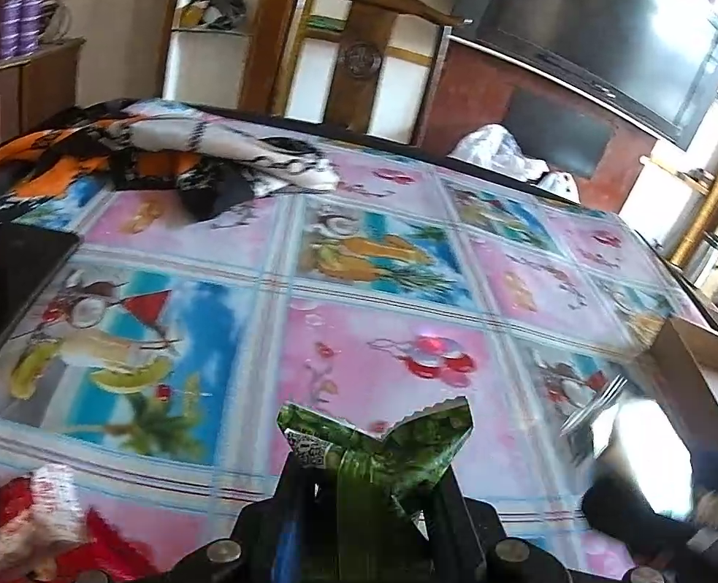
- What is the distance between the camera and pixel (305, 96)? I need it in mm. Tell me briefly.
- Measured from the camera, pixel (305, 96) is 1434 millimetres away.
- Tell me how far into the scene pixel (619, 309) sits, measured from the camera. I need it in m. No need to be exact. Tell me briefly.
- The estimated depth of pixel (619, 309) from the camera is 0.40 metres.
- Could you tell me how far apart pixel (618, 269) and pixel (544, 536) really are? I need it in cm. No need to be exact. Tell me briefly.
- Pixel (544, 536) lies at a distance from pixel (618, 269) of about 40 centimetres.
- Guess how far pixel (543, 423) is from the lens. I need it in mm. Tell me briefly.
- From the viewpoint of this photo, pixel (543, 423) is 235 millimetres away.
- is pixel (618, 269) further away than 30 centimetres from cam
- yes
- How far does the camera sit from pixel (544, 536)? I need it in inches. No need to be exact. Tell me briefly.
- The camera sees pixel (544, 536) at a depth of 7 inches.
